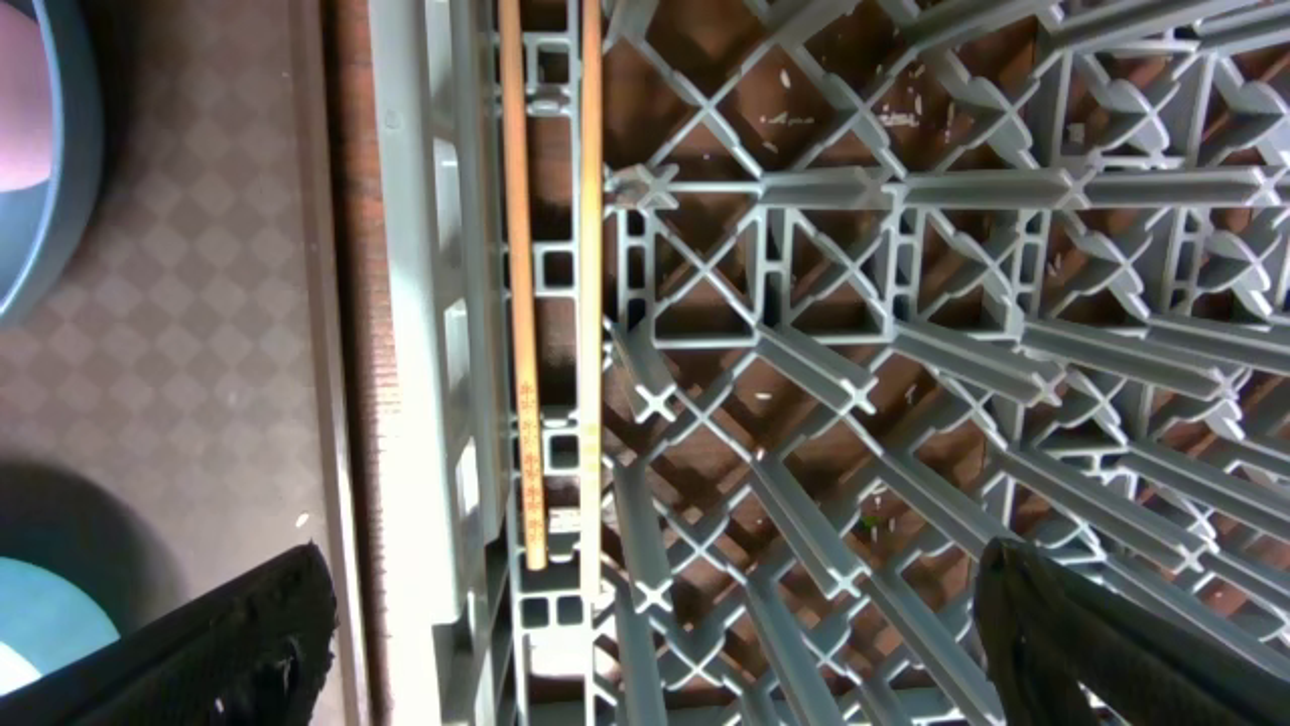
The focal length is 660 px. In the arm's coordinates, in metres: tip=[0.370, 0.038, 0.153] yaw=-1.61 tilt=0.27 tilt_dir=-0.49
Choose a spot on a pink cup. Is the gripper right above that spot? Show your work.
Pink cup: pixel (33, 119)
Going straight down, the gripper lands at: (593, 387)
Offset right in the image ≈ -0.177 m
Offset up in the image ≈ 0.087 m
Image right, in the arm's axes = (cos(yaw), sin(yaw)) = (cos(-1.61), sin(-1.61)) = (-0.039, -0.999)
Image up, in the arm's axes = (-sin(yaw), cos(yaw)) = (0.999, -0.039)
Move = offset right × image right + offset up × image up = -0.177 × (-0.039, -0.999) + 0.087 × (0.999, -0.039) = (0.094, 0.173) m
Target = tip + move = (0.370, 0.038) + (0.094, 0.173) = (0.464, 0.211) m
Distance to move = √(0.094² + 0.173²) = 0.197 m
Lined up (within 0.02 m)? 0.197 ≥ 0.02, so no
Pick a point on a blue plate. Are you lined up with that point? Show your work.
Blue plate: pixel (47, 210)
Going straight down, the gripper lands at: (593, 387)
Offset right in the image ≈ -0.147 m
Offset up in the image ≈ 0.058 m
Image right, in the arm's axes = (cos(yaw), sin(yaw)) = (cos(-1.61), sin(-1.61)) = (-0.039, -0.999)
Image up, in the arm's axes = (-sin(yaw), cos(yaw)) = (0.999, -0.039)
Move = offset right × image right + offset up × image up = -0.147 × (-0.039, -0.999) + 0.058 × (0.999, -0.039) = (0.064, 0.145) m
Target = tip + move = (0.370, 0.038) + (0.064, 0.145) = (0.434, 0.183) m
Distance to move = √(0.064² + 0.145²) = 0.158 m
Lined up (within 0.02 m)? 0.158 ≥ 0.02, so no
